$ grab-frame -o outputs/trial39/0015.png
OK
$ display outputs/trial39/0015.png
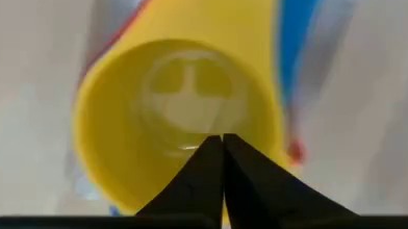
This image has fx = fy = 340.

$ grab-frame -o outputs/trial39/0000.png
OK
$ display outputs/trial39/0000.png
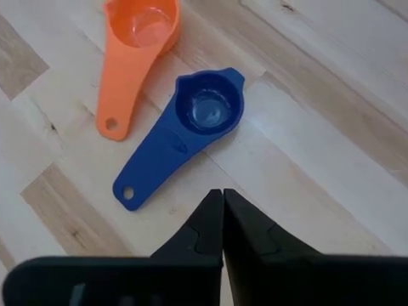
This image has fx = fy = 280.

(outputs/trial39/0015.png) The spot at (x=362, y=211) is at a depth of 21 cm.
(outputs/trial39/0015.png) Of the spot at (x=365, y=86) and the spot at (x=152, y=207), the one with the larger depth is the spot at (x=365, y=86).
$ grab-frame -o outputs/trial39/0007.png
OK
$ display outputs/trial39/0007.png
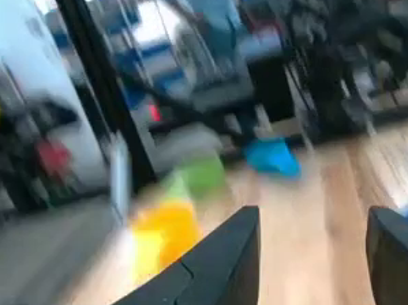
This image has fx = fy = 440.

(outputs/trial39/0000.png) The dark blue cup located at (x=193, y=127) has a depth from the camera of 21 cm.
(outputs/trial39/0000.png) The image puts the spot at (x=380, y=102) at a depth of 22 cm.
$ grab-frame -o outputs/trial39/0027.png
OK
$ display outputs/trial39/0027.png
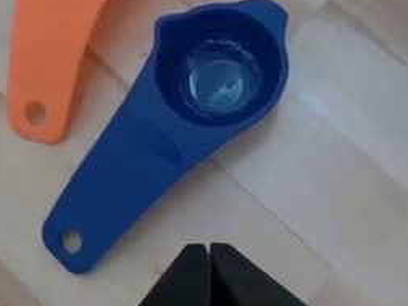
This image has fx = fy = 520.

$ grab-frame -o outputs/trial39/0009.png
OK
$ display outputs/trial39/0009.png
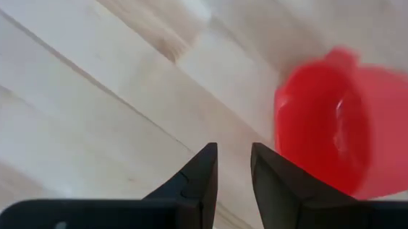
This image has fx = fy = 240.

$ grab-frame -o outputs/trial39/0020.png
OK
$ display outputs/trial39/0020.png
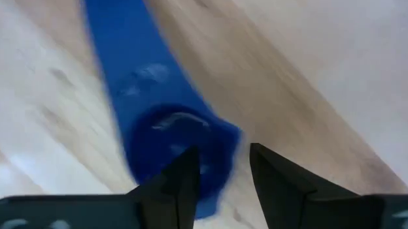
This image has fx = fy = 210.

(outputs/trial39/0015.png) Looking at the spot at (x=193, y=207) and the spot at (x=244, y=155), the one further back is the spot at (x=244, y=155).
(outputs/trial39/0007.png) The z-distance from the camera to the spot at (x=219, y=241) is 8 cm.
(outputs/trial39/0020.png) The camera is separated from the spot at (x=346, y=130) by 10 cm.
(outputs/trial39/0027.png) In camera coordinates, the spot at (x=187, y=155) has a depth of 20 cm.
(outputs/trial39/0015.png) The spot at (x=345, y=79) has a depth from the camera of 18 cm.
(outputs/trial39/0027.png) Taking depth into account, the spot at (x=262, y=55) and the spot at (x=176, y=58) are 3 cm apart.
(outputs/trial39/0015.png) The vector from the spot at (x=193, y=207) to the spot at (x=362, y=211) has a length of 18 cm.
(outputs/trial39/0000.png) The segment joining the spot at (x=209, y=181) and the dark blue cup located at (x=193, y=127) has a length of 4 cm.
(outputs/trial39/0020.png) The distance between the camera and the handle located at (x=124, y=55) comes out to 11 cm.
